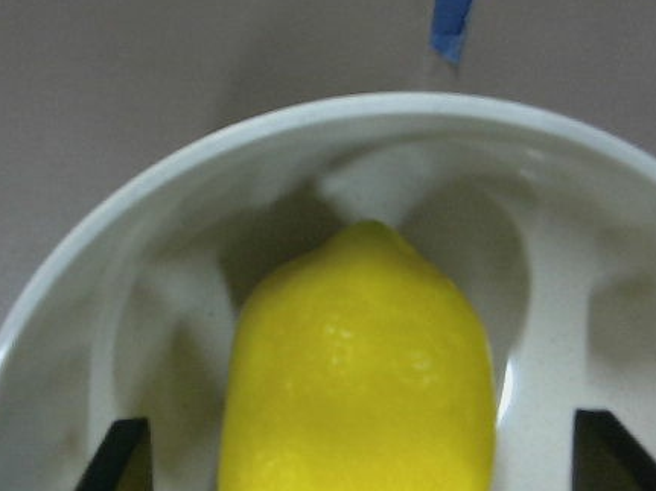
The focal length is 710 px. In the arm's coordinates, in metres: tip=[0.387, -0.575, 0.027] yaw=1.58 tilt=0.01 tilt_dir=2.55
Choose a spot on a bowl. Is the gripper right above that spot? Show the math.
Bowl: pixel (621, 294)
Going straight down, the gripper lands at: (357, 432)
Error right in the image ≈ 0.071 m
Error up in the image ≈ 0.023 m
Image right, in the arm's axes = (cos(yaw), sin(yaw)) = (cos(1.58), sin(1.58)) = (-0.009, 1.000)
Image up, in the arm's axes = (-sin(yaw), cos(yaw)) = (-1.000, -0.009)
Move = error right · image right + error up · image up = 0.071 · (-0.009, 1.000) + 0.023 · (-1.000, -0.009) = (-0.024, 0.071) m
New position = tip + move = (0.387, -0.575) + (-0.024, 0.071) = (0.363, -0.504) m
Distance to move = √((-0.024)² + 0.071²) = 0.075 m
Lined up (within 0.02 m)? 0.075 ≥ 0.02, so no
